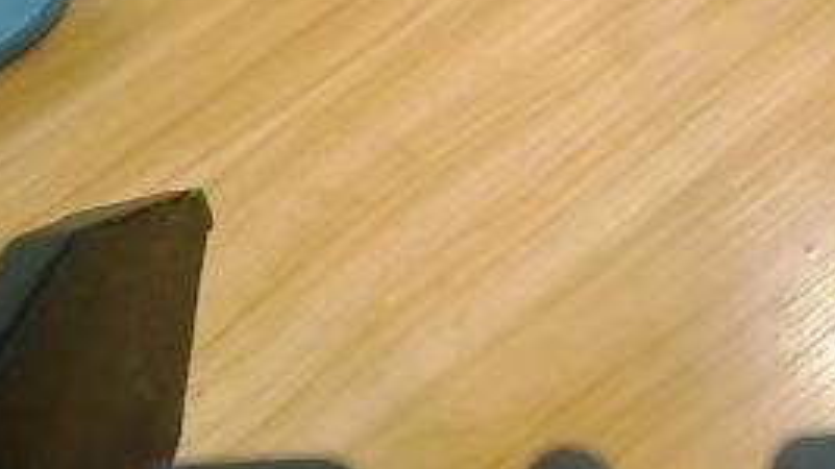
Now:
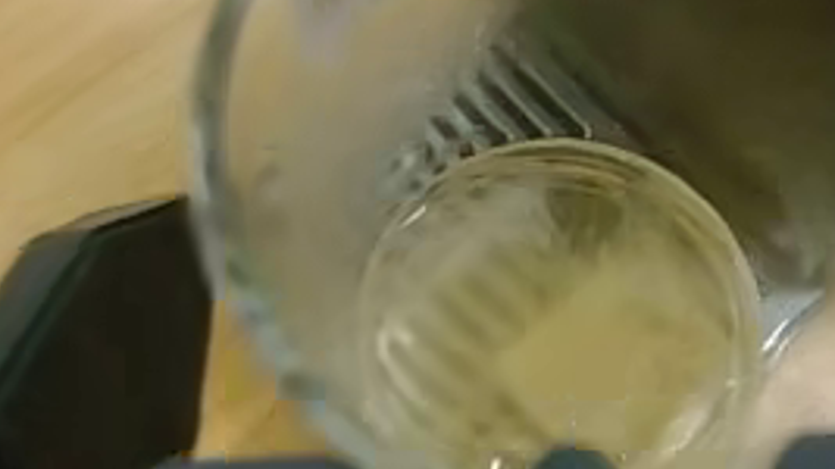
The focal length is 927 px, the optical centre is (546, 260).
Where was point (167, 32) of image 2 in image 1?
out of view
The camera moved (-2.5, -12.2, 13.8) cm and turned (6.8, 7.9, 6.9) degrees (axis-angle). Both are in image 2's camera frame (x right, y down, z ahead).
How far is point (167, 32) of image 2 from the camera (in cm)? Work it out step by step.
Match in image 1: out of view, so can't triangulate
Depth ≈ 19.3 cm
